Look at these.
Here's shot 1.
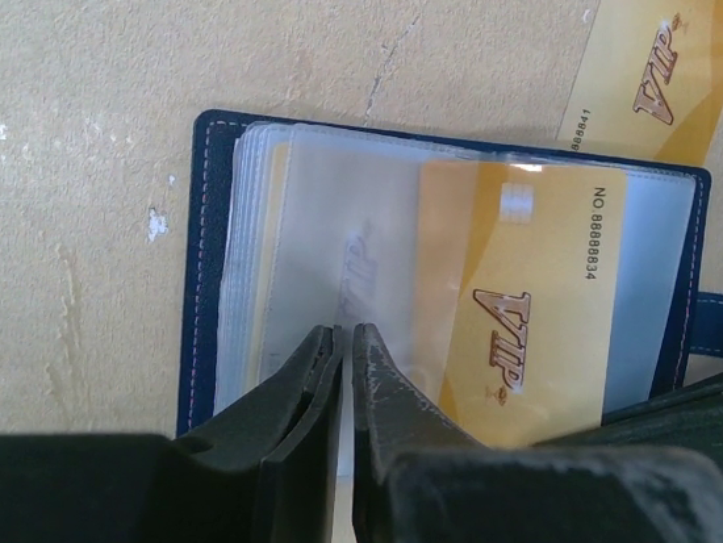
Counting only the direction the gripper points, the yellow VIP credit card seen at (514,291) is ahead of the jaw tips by 0.01 meters.
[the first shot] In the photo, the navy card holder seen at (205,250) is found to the left of the gripper.
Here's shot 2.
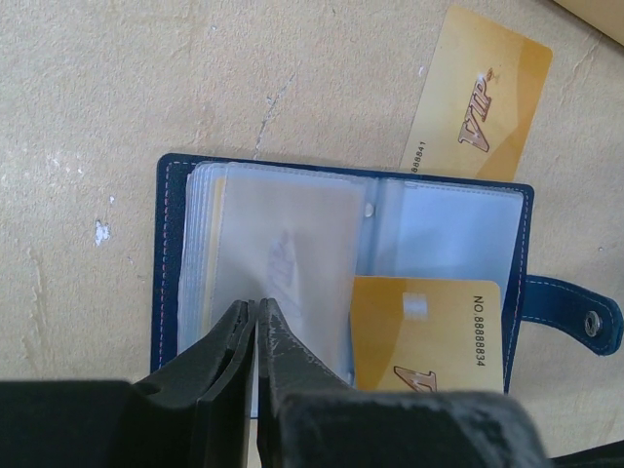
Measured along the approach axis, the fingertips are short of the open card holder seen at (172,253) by 0.02 meters.
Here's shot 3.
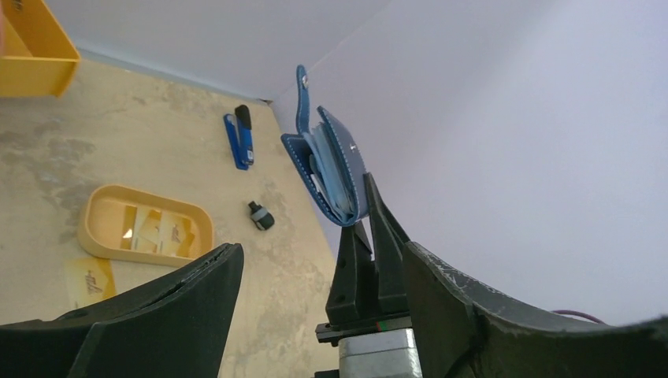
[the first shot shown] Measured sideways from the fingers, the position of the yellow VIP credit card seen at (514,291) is 0.04 meters right.
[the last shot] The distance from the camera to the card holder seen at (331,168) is 0.21 meters.
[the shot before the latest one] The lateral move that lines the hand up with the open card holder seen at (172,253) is 0.03 meters left.
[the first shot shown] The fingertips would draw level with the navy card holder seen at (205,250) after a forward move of 0.02 meters.
